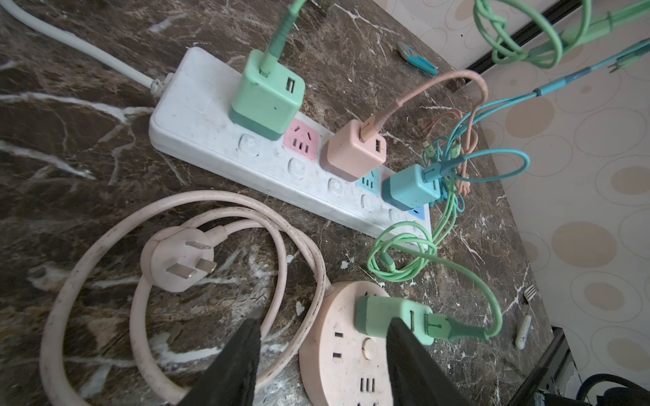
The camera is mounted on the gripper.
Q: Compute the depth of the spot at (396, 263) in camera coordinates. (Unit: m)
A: 0.280 m
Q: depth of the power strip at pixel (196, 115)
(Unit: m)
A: 0.157 m
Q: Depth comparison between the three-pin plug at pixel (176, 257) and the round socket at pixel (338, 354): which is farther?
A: the round socket
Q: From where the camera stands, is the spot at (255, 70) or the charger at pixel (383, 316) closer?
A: the spot at (255, 70)
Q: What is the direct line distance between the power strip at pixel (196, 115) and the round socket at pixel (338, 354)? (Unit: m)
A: 0.190 m
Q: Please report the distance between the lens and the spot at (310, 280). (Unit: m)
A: 0.205 m
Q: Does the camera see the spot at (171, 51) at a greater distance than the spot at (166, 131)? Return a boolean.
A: true
